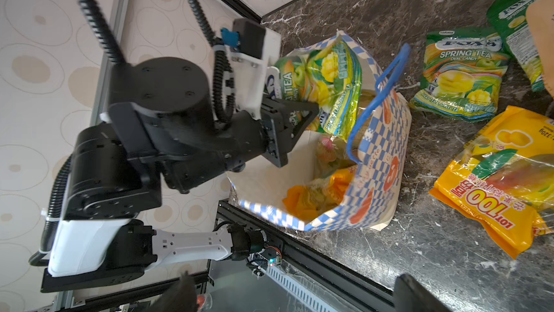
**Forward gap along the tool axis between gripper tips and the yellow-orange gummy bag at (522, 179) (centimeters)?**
Roughly 17.8 cm ahead of the tips.

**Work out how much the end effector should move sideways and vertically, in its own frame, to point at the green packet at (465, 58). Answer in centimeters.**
The sideways and vertical offset from the gripper's axis to the green packet at (465, 58) is 28.2 cm right and 7.5 cm up.

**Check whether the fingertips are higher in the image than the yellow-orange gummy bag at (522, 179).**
No.

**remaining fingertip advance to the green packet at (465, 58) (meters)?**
Around 0.323 m forward.

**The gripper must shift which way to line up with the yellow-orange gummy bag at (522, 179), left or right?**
Easy: right.

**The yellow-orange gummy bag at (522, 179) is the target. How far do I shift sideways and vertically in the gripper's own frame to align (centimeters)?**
Move the gripper 30.1 cm right and 5.5 cm down.

